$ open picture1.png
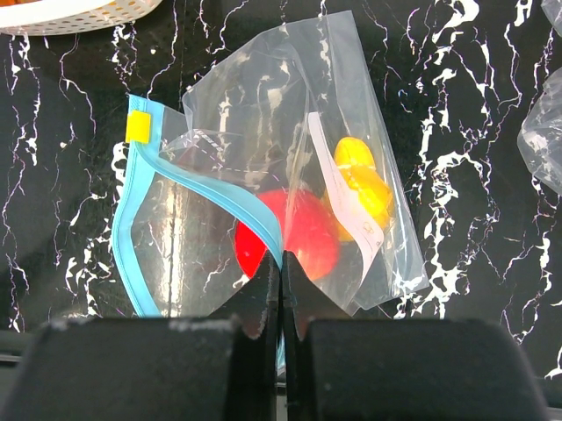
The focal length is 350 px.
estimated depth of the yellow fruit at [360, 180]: 0.28 metres
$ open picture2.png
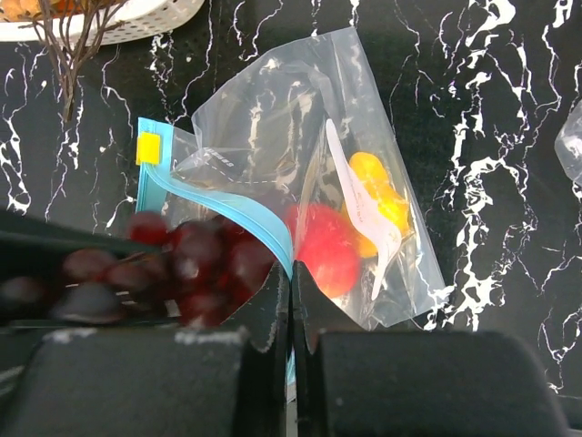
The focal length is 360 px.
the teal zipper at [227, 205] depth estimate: 0.13 metres
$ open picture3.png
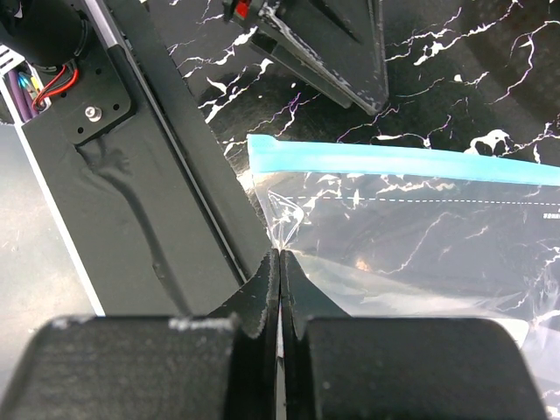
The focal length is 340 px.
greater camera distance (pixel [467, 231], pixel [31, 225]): pixel [31, 225]
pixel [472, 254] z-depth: 0.26 metres
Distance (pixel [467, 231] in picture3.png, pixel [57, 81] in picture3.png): 0.38 metres
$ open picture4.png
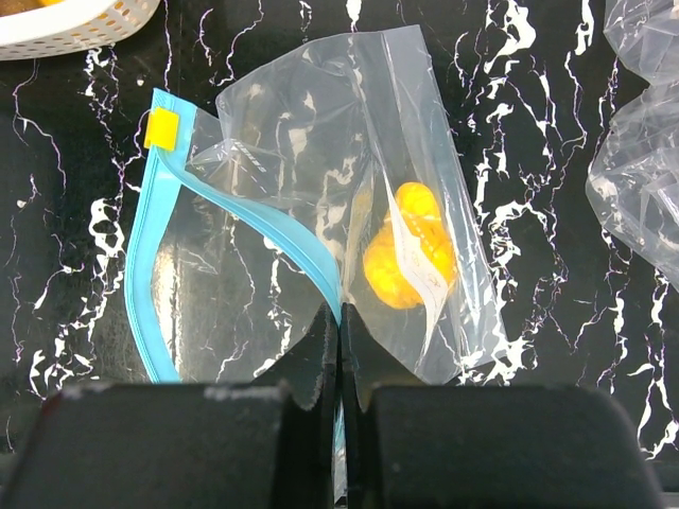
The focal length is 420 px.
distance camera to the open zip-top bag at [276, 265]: 0.32 metres
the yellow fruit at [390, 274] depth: 0.29 metres
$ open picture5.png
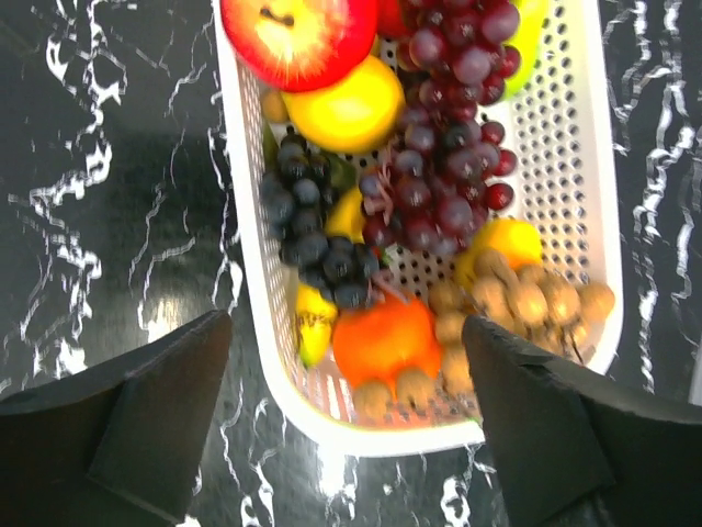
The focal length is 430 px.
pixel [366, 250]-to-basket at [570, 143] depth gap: 0.05 metres
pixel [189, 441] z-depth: 0.11 metres
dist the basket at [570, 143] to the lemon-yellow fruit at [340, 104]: 0.17 metres
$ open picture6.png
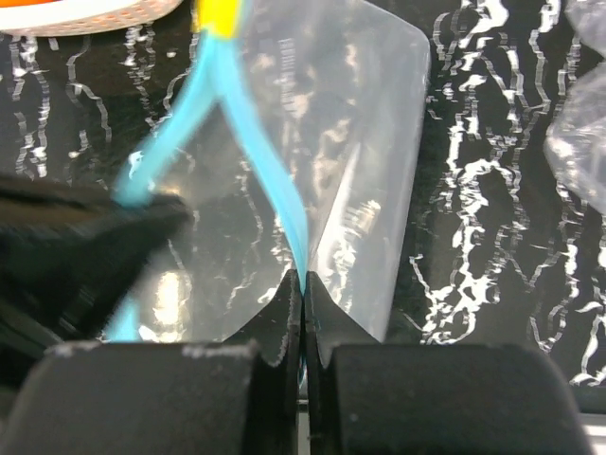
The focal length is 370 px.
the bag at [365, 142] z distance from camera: 0.34 metres
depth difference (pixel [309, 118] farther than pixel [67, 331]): 0.19 metres
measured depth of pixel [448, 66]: 0.33 metres
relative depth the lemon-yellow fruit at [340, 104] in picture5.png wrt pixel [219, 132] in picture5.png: -0.05 metres
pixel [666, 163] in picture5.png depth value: 0.39 metres
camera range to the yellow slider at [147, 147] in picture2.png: 0.16 metres
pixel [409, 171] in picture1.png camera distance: 0.32 metres
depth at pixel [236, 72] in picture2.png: 0.34 metres
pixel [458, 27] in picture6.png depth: 0.33 metres
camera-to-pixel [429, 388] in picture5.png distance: 0.25 metres
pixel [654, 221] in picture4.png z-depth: 0.28 metres
